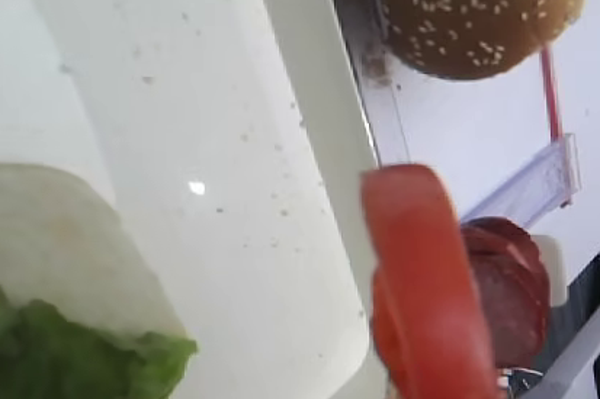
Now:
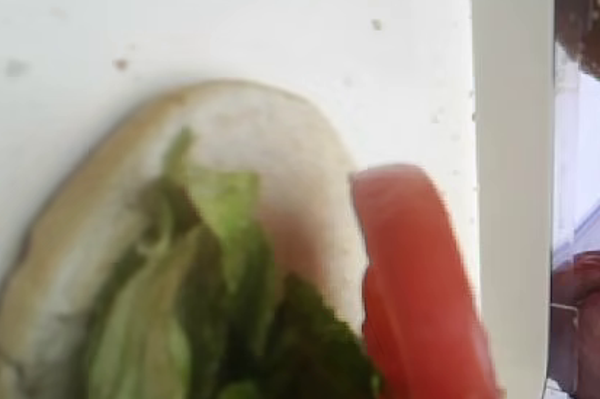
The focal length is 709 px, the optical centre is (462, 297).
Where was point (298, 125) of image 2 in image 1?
[34, 187]
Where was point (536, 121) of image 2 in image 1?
[352, 121]
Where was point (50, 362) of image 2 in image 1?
out of view
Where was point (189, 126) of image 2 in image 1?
out of view
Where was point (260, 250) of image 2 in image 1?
out of view
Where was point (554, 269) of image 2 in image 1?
hidden
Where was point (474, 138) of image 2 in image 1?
[307, 141]
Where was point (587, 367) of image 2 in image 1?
hidden
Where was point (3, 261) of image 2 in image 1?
out of view
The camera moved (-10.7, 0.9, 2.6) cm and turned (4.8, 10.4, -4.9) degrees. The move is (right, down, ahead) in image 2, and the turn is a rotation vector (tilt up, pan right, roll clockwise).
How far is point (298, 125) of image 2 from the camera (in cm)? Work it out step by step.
Same point in image 1: (34, 187)
Lens distortion: small
With the camera's turn undone = (34, 187) rotated by (-4.8, -10.4, 4.9) degrees = (-148, 190)
Disparity in x = -148 - 298 = -446 px
Pixels from centre = -148 - 462 = -610 px
Depth = (focal length × move right - pixels from centre × move ahead) / disparity = (709 × (-10.7) - (-610) × 2.6) / (-446) = (-7586.3 - (-1586)) / (-446) = -6000.3 / (-446) = 13.5 cm
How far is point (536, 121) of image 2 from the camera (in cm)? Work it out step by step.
Same point in image 1: (352, 121)
Lens distortion: small
With the camera's turn undone = (352, 121) rotated by (-4.8, -10.4, 4.9) degrees = (232, 162)
Disparity in x = 232 - 536 = -304 px
Pixels from centre = 232 - 462 = -230 px
Depth = (focal length × move right - pixels from centre × move ahead) / disparity = (709 × (-10.7) - (-230) × 2.6) / (-304) = (-7586.3 - (-598)) / (-304) = -6988.3 / (-304) = 23.0 cm
